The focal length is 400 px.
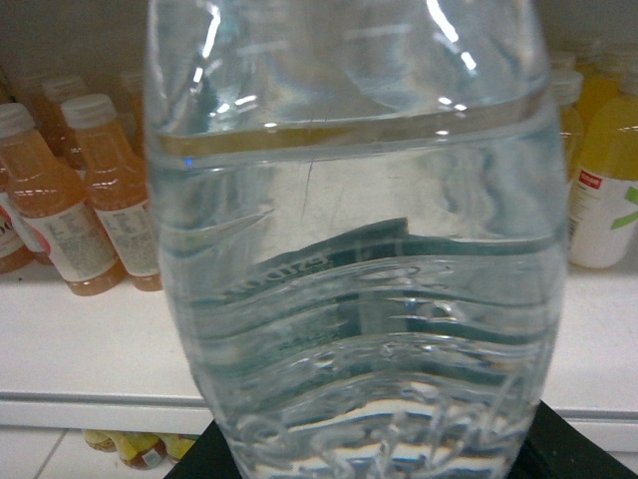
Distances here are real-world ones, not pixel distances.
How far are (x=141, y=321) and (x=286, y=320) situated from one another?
37.3cm

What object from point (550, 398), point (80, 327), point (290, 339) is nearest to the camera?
point (290, 339)

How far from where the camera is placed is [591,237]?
0.377m

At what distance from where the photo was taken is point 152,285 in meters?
0.431

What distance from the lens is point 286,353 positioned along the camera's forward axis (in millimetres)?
79

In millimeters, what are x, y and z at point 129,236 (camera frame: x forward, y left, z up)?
(390, 195, 12)

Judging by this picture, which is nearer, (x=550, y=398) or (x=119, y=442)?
(x=550, y=398)

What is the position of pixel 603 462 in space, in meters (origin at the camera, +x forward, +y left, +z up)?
(0.063, -0.043, -0.034)

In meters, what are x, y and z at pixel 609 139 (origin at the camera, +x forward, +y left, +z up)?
(0.333, -0.236, 0.092)

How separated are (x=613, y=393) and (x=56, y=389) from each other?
45.7cm

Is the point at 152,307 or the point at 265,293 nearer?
the point at 265,293

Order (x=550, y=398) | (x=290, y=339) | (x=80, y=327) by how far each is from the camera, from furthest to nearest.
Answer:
(x=80, y=327), (x=550, y=398), (x=290, y=339)

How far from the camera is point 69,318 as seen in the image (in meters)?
0.415

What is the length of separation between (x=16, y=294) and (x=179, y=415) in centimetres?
27.8

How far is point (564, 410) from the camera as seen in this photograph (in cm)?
29.2

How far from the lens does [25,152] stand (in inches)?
14.06

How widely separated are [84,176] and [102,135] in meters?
0.053

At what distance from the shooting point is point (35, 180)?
1.208 feet

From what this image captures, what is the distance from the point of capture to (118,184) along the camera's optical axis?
36.6 cm

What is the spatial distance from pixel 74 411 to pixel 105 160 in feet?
0.734

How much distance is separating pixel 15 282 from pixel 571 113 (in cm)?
60.5

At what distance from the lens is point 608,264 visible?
0.396 metres

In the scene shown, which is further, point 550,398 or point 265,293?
point 550,398
